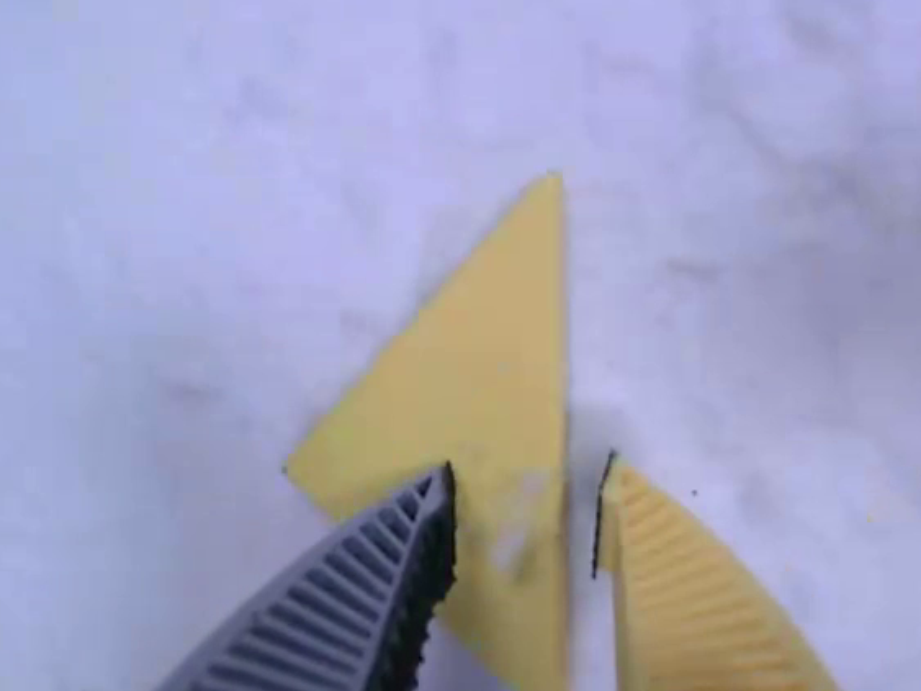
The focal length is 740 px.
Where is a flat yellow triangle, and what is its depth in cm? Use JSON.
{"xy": [483, 395], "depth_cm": 12.2}
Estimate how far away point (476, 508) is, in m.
0.127
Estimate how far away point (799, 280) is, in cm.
11.1
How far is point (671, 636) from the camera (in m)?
0.092
